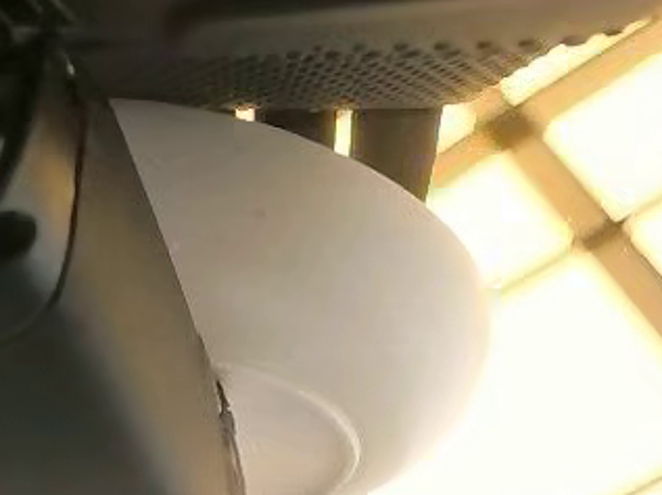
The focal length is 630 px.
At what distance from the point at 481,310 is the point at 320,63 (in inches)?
2.52

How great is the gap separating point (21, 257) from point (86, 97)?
0.02 m

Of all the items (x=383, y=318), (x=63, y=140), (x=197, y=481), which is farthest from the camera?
(x=383, y=318)

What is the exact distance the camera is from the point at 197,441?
82 mm

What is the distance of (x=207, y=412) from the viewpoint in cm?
8.6

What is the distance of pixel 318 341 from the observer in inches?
4.36

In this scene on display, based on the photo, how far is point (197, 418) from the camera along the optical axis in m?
0.08

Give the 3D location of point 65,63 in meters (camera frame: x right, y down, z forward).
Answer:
(-0.024, -0.016, 0.057)

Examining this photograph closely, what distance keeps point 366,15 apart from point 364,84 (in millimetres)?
18

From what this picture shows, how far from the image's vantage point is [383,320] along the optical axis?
0.373ft

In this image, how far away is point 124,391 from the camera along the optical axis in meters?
0.07

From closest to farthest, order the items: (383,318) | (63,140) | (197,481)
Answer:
(63,140) < (197,481) < (383,318)

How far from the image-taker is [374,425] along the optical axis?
4.72 inches

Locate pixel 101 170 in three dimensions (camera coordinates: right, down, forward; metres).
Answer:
(-0.022, -0.008, 0.061)

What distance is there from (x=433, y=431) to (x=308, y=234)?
4.7 centimetres

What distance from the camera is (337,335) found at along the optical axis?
112mm

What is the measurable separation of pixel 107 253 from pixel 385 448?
0.08m

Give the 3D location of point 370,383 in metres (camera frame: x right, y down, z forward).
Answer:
(0.007, 0.025, 0.118)

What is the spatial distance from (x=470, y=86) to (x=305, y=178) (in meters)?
0.03

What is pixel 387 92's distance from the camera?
8.2 centimetres

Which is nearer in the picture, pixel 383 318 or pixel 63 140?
pixel 63 140

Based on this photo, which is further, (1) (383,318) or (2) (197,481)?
(1) (383,318)
